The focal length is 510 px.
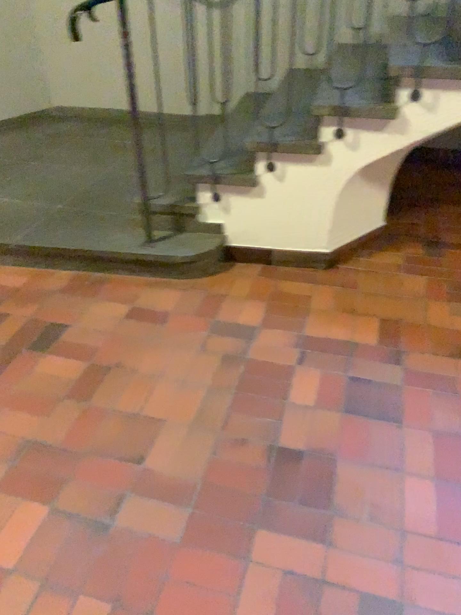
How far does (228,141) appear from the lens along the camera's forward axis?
293cm

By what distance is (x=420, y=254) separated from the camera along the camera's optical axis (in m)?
2.73

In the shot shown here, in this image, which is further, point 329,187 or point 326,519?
point 329,187

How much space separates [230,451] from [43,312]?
3.84 ft

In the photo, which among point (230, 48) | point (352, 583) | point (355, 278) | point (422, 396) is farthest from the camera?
point (230, 48)

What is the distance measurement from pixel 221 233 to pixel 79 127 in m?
2.28

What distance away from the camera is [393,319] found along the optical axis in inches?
89.3

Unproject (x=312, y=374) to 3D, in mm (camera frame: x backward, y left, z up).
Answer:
(-1996, -324, -290)

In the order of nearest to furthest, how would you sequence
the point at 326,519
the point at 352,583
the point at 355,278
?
the point at 352,583
the point at 326,519
the point at 355,278

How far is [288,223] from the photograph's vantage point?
2.56m

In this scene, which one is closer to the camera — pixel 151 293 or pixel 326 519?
pixel 326 519

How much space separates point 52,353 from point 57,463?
574mm

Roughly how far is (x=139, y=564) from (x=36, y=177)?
269 centimetres

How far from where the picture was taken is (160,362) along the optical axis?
2.07 m

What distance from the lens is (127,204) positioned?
2.93 metres

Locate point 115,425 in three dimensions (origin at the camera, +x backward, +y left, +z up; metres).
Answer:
(-1.80, 0.40, -0.44)

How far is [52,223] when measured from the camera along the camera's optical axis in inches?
110

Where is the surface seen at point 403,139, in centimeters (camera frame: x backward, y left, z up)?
(-219, -75, 70)

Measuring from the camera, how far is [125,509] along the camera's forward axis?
1.53 metres

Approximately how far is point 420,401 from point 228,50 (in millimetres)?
3043

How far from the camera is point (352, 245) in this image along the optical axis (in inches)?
112

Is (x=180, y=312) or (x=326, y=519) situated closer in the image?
(x=326, y=519)

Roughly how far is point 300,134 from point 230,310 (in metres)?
0.93
